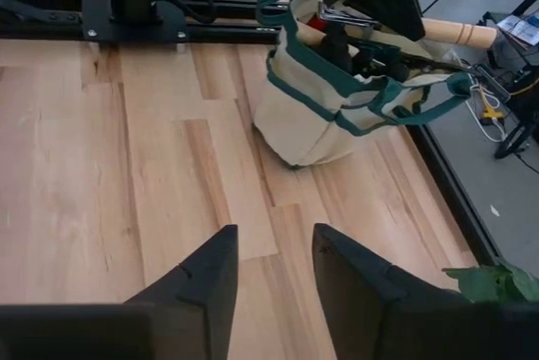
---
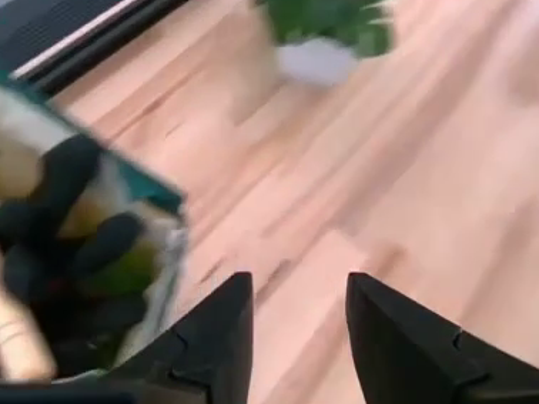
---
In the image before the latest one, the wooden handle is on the right.
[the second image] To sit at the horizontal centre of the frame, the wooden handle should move right.
